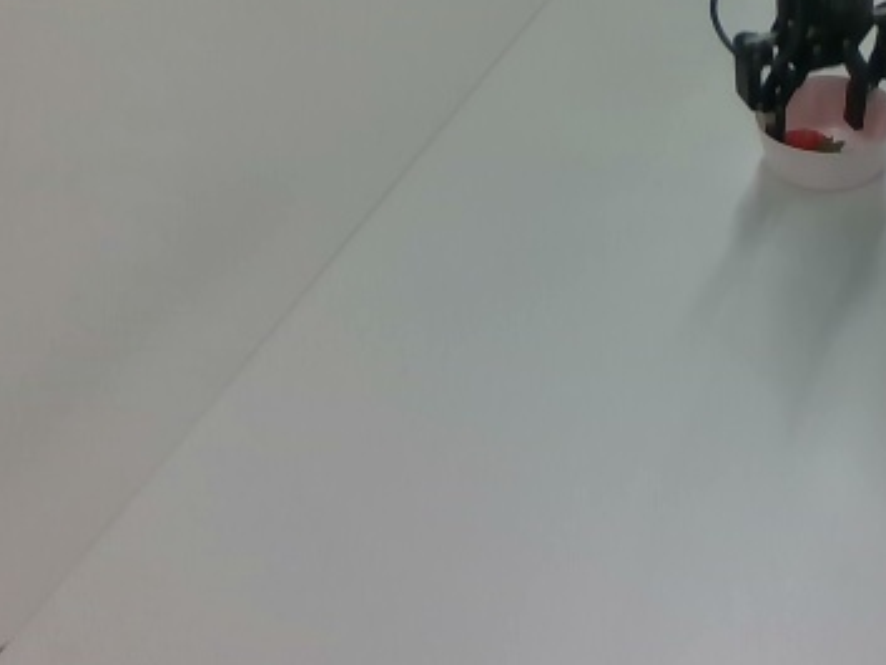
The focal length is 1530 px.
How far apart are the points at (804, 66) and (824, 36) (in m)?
0.027
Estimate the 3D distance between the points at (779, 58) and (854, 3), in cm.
9.1
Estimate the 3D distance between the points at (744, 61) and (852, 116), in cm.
12.4
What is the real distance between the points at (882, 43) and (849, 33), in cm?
5.1
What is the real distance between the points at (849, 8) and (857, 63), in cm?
7.3
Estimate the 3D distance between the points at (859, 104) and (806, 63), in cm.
7.6
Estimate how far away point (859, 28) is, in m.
1.180
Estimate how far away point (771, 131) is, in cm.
121.6
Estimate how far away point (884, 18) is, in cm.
119.2
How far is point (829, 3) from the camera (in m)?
1.125
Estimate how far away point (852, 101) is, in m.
1.238
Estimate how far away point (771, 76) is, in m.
1.201
